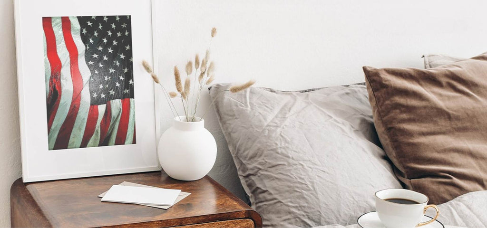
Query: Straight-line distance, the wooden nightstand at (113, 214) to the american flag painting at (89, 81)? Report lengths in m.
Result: Approx. 0.35 m
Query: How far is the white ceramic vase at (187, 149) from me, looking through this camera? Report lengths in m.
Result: Approx. 1.66 m
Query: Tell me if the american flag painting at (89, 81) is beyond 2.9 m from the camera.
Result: No
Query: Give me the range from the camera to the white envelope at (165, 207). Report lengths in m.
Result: Approx. 1.51 m
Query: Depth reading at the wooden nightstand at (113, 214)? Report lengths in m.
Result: Approx. 1.48 m
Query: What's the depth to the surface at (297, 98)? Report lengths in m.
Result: Approx. 1.84 m
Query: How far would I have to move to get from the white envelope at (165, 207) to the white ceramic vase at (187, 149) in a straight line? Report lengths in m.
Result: Approx. 0.18 m
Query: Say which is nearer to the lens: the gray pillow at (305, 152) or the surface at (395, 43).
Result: The gray pillow at (305, 152)
